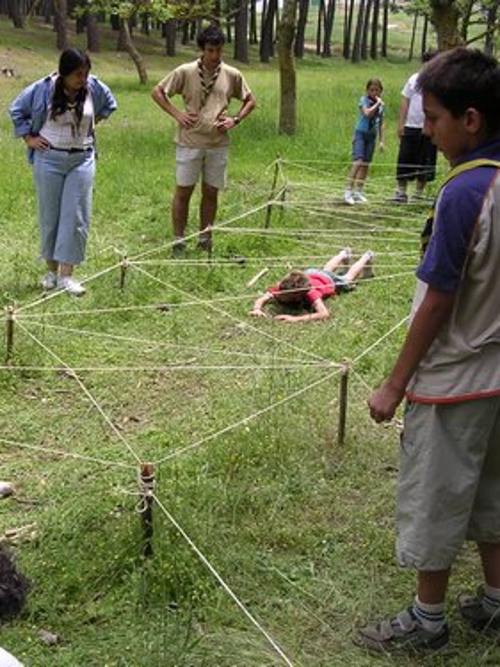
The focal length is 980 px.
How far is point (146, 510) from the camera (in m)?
3.262
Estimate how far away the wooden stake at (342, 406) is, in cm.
420.3
